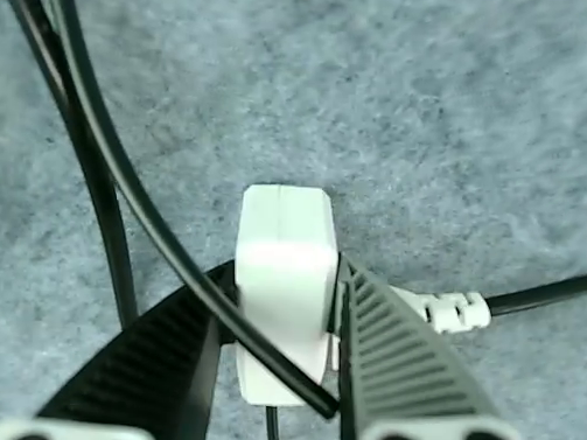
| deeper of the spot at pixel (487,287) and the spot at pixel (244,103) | the spot at pixel (487,287) |
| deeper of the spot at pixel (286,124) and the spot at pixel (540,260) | the spot at pixel (540,260) |
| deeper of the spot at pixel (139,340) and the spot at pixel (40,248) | the spot at pixel (40,248) |
